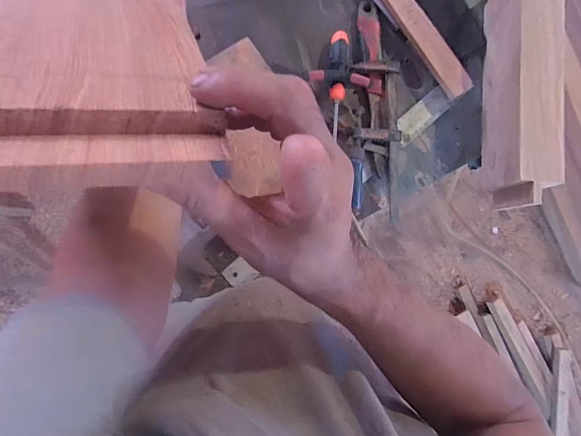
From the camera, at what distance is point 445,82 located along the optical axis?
0.641 metres

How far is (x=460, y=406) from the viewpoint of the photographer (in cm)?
31.2

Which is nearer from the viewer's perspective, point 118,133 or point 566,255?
point 118,133

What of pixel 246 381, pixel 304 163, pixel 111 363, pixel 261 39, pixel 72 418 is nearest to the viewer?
pixel 304 163

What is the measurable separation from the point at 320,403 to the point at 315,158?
0.597 ft

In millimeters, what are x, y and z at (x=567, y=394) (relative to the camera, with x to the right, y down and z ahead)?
(1002, 636, 1434)

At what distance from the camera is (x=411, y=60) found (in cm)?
66.2

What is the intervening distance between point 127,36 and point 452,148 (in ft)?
1.775

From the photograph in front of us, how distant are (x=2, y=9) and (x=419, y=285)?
1.386 metres

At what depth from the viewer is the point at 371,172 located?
641 millimetres

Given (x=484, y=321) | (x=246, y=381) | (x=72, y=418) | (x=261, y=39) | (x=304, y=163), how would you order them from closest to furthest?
1. (x=304, y=163)
2. (x=72, y=418)
3. (x=246, y=381)
4. (x=261, y=39)
5. (x=484, y=321)

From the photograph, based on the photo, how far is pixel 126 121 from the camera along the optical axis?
7.66 inches

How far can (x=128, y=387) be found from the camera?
0.255m

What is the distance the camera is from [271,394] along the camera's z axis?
0.296 m

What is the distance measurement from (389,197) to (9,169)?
0.542 metres

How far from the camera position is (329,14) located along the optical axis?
25.89 inches

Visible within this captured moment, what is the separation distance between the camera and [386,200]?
638mm

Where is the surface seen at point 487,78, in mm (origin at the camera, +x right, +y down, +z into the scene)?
(327, -231, 657)

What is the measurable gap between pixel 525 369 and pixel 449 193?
2.229 ft

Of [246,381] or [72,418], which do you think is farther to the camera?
[246,381]

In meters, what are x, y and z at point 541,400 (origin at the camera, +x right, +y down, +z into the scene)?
(0.911, 0.660, 1.441)

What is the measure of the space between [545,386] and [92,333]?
5.444 ft

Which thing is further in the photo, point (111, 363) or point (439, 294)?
point (439, 294)
